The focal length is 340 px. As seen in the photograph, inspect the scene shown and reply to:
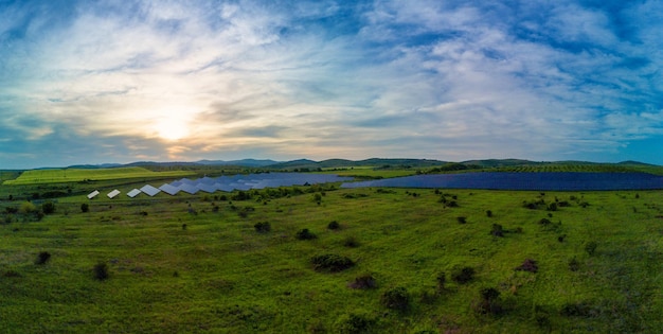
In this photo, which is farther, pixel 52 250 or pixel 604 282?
pixel 52 250

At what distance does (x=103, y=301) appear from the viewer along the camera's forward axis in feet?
104

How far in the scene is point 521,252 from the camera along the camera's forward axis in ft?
146

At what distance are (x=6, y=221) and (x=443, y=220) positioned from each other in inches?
3004

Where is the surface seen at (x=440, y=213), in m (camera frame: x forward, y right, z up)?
(67.69, 21.45, -9.21)

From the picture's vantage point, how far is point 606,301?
3184 cm

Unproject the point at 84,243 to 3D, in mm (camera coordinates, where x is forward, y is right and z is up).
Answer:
(47406, -34222, -10552)

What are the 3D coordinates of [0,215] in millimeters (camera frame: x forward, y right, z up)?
(65062, -62859, -9253)

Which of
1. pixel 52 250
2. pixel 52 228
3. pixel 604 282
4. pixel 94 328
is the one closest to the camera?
pixel 94 328

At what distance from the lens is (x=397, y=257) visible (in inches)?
1742

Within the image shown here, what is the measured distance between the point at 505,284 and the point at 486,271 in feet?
12.0

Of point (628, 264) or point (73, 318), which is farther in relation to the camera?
point (628, 264)

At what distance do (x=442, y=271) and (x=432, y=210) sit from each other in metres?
33.0

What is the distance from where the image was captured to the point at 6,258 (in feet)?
129

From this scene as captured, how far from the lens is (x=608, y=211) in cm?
6481

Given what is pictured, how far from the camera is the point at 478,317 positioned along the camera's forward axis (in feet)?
98.4

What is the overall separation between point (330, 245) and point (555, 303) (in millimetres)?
27023

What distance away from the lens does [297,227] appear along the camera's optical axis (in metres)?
58.2

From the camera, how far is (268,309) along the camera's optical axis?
31.4m

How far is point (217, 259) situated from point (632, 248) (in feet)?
173

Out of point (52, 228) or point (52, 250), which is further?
point (52, 228)

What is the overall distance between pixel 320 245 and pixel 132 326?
83.9 ft

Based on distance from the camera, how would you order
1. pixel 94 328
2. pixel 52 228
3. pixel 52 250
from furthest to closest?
pixel 52 228, pixel 52 250, pixel 94 328
